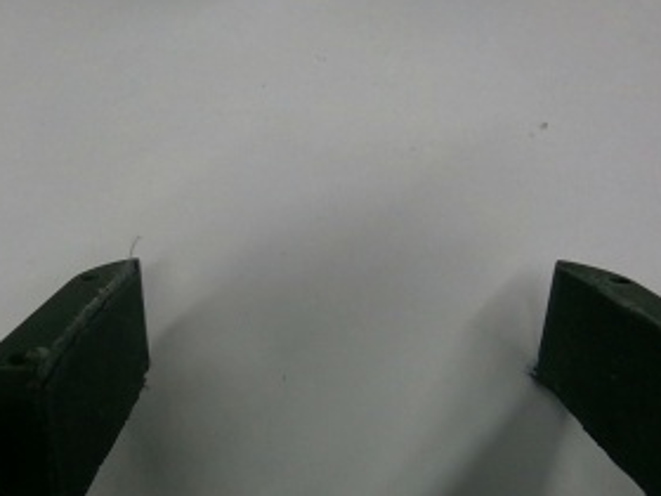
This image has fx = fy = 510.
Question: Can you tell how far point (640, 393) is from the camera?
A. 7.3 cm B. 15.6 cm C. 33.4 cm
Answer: A.

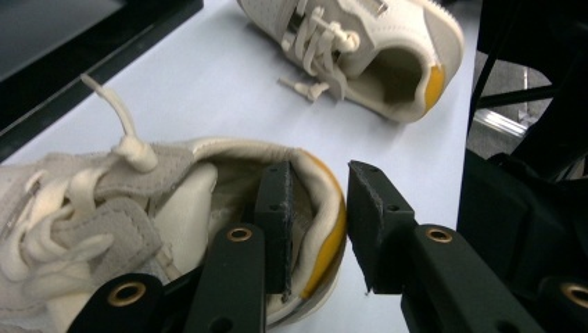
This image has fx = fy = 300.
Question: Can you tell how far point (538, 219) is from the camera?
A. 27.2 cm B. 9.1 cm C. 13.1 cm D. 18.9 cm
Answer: A.

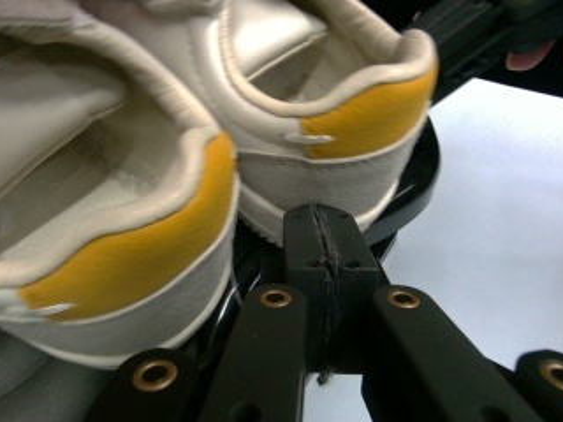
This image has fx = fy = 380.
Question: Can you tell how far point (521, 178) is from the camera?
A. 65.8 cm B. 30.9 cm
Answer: B.

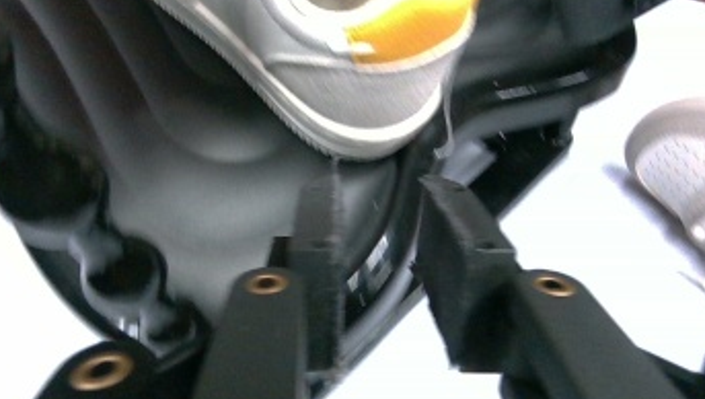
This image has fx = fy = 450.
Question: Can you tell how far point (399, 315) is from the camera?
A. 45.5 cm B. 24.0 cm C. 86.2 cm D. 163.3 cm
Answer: B.

